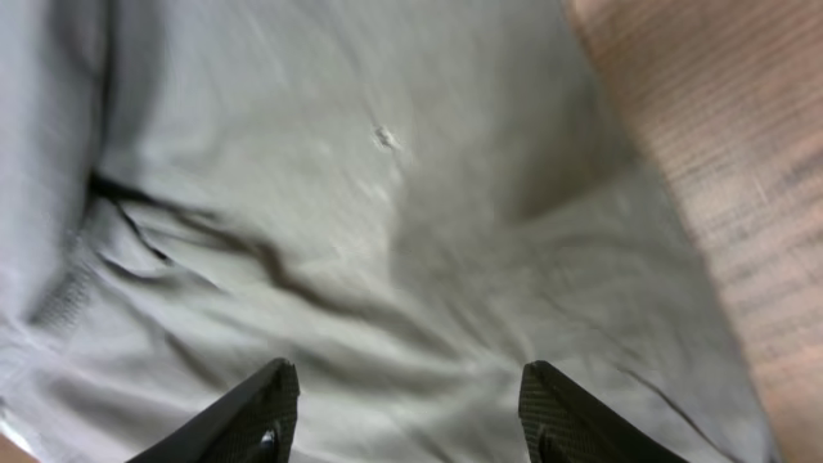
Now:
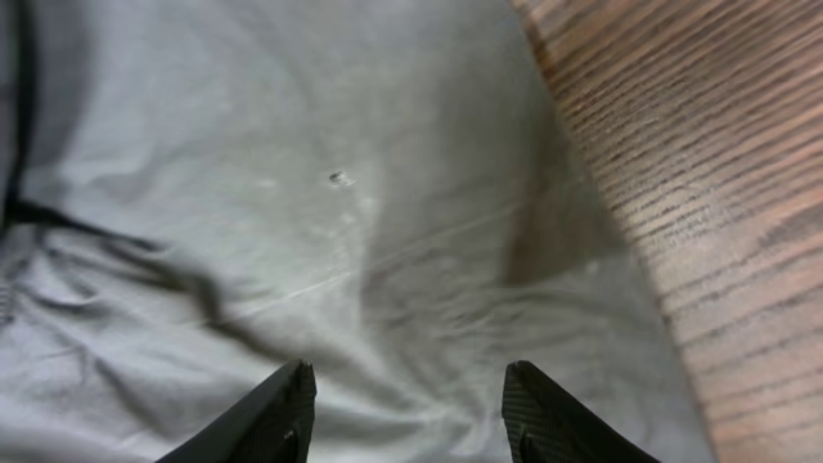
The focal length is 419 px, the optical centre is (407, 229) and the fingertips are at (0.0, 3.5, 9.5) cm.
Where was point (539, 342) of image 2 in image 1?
[578, 285]
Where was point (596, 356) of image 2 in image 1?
[632, 294]
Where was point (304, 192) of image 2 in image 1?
[353, 153]
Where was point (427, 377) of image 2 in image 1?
[473, 327]
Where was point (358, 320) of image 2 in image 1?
[407, 275]
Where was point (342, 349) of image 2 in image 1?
[394, 302]
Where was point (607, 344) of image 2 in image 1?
[643, 281]
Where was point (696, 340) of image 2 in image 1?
[730, 278]
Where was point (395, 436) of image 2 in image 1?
[444, 387]
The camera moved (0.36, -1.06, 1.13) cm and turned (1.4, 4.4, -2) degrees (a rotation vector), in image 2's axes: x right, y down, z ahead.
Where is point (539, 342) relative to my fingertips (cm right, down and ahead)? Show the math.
In image 1: (578, 285)
Lens distortion: small
Corrected for the turn = (578, 285) rotated by (-1.4, -4.4, 2) degrees = (540, 299)
Disparity in y = 299 - 342 = -43 px
Pixels from centre = 299 - 229 = 70 px
Depth = (focal length × move down - pixels from centre × move ahead) / disparity = (419 × (-1.06) - 70 × 1.13) / (-43) = (-444.14 - 79.1) / (-43) = -523.24 / (-43) = 12.2 cm
Right of the camera = (x - centre x) × depth / focal length = (539 - 407) × 12.2 / 419 = 3.8 cm
Down from the camera = (y - centre y) × depth / focal length = (342 - 229) × 12.2 / 419 = 3.3 cm
From the fingertips = (right, down, depth) - fingertips = (3.8, 3.3, 12.2) - (0.0, 3.5, 9.5) = (3.8, -0.2, 2.7) cm
If I closed now, would that point be between the fingertips? no
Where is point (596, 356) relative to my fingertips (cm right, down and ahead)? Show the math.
In image 1: (632, 294)
Lens distortion: small
Corrected for the turn = (632, 294) rotated by (-1.4, -4.4, 2) degrees = (590, 309)
Disparity in y = 309 - 356 = -47 px
Pixels from centre = 309 - 229 = 80 px
Depth = (focal length × move down - pixels from centre × move ahead) / disparity = (419 × (-1.06) - 80 × 1.13) / (-47) = (-444.14 - 90.4) / (-47) = -534.54 / (-47) = 11.4 cm
Right of the camera = (x - centre x) × depth / focal length = (596 - 407) × 11.4 / 419 = 5.1 cm
Down from the camera = (y - centre y) × depth / focal length = (356 - 229) × 11.4 / 419 = 3.5 cm
From the fingertips = (right, down, depth) - fingertips = (5.1, 3.5, 11.4) - (0.0, 3.5, 9.5) = (5.1, 0.0, 1.9) cm
If I closed now, would that point be between the fingertips? no
